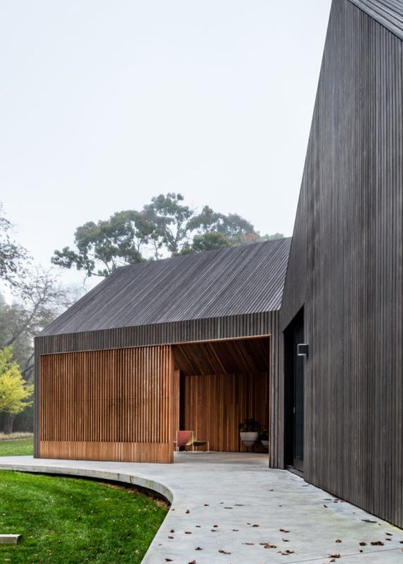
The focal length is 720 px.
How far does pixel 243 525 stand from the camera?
17.6 feet

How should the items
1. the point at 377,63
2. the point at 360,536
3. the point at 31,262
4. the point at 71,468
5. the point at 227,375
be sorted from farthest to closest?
the point at 31,262 > the point at 227,375 > the point at 71,468 > the point at 377,63 > the point at 360,536

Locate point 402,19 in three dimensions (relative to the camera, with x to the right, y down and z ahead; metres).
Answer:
(1.67, -2.17, 6.05)

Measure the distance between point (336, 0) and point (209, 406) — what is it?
11.6m

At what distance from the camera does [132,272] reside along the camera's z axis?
18.7 metres

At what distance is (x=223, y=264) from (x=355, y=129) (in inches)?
364

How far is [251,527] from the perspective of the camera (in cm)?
524

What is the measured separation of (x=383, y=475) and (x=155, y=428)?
8.31 m

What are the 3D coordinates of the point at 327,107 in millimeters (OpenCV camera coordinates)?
(1435, -1979, 8274)

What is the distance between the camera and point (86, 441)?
14.7 meters

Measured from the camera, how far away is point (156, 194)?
145 feet

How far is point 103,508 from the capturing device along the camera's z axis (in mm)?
9243

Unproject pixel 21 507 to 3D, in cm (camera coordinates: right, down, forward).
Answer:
(-222, 278, 885)

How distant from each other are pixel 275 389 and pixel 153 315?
140 inches

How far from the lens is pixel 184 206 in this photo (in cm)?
4353

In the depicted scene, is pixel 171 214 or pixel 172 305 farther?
pixel 171 214

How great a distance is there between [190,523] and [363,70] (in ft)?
13.7

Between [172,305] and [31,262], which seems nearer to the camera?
[172,305]

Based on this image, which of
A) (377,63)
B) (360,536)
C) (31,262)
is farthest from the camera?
(31,262)

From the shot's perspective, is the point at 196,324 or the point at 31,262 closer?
the point at 196,324

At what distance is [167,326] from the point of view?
13.7m

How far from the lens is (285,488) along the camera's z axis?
8.28 metres

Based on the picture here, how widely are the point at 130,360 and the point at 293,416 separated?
3867 mm
